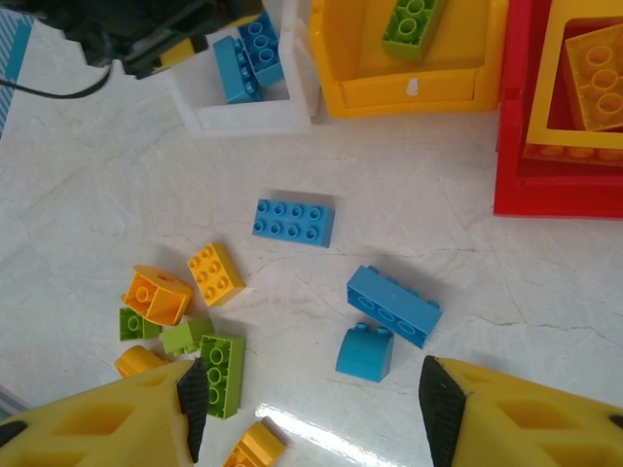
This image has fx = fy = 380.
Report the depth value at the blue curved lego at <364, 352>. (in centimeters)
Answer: 26.4 cm
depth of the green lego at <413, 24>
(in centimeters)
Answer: 28.8 cm
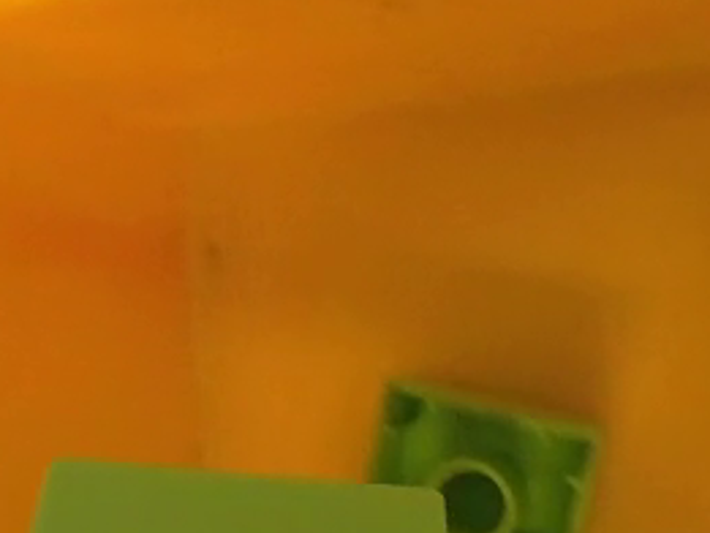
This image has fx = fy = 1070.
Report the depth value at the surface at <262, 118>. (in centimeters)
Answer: 17.9 cm
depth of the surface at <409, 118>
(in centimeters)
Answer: 18.1 cm
